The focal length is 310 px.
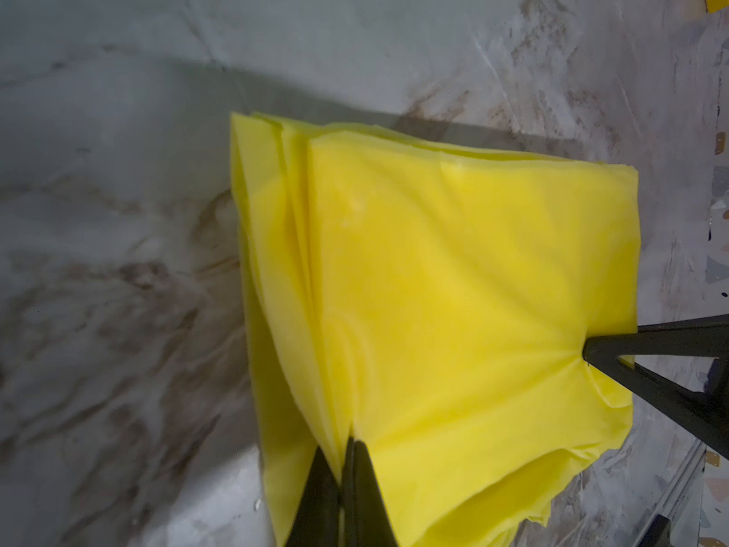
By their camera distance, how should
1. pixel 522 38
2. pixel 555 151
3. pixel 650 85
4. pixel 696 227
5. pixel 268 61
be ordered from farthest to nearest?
pixel 696 227
pixel 650 85
pixel 555 151
pixel 522 38
pixel 268 61

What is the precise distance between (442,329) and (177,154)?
10.9 cm

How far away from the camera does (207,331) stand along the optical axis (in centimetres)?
8.5

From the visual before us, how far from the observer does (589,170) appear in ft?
0.618

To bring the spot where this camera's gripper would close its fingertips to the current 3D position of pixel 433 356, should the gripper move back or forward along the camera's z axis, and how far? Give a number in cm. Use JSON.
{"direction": "forward", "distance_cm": 3.4}

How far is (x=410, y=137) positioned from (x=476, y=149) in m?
0.040

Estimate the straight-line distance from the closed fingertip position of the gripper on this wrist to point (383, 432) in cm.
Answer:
2.8

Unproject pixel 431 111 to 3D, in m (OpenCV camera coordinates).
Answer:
(0.026, -0.061, 0.129)

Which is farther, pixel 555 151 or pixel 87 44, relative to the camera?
pixel 555 151

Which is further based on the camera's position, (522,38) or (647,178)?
(647,178)

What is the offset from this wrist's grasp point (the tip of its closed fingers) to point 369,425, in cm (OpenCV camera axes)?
(0.8, 0.1, 2.0)

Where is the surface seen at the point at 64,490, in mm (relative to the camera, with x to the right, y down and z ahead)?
(-75, 50, 69)

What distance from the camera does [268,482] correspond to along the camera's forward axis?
0.326ft

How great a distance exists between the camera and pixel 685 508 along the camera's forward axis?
44.4 centimetres

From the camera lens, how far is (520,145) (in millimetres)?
168

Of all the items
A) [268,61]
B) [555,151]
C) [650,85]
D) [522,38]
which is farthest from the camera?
[650,85]

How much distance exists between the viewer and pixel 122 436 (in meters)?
0.076

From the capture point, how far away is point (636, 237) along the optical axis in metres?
0.228

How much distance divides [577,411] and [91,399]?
9.87 inches

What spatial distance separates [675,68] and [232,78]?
0.396 meters

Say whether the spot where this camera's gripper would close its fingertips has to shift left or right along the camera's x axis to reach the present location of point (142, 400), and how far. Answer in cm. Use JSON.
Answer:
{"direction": "left", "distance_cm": 5.3}

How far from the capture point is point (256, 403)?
0.314 feet

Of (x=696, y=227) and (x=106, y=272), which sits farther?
(x=696, y=227)

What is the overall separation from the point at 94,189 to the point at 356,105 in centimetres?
8.0

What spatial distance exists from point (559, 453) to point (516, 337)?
4.17 inches

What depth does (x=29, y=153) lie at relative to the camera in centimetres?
6.2

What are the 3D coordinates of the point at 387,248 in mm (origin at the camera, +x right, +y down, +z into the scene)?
(8, -8, 111)
